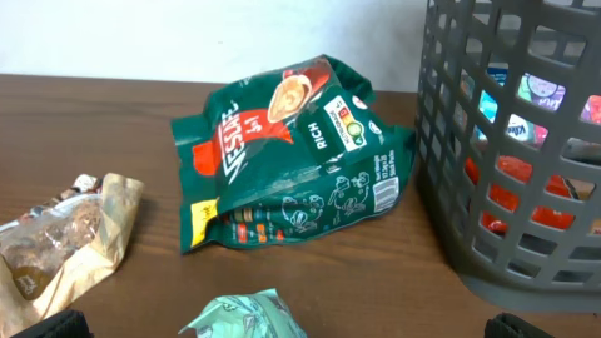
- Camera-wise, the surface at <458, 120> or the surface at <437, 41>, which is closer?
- The surface at <458, 120>.
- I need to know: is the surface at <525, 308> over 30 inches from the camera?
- Nope.
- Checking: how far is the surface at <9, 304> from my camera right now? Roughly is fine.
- Approx. 9 inches.
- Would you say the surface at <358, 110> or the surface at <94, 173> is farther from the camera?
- The surface at <94, 173>.
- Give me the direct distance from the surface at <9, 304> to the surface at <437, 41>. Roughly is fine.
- Approx. 14 inches.
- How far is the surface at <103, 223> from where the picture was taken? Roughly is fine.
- Approx. 12 inches.
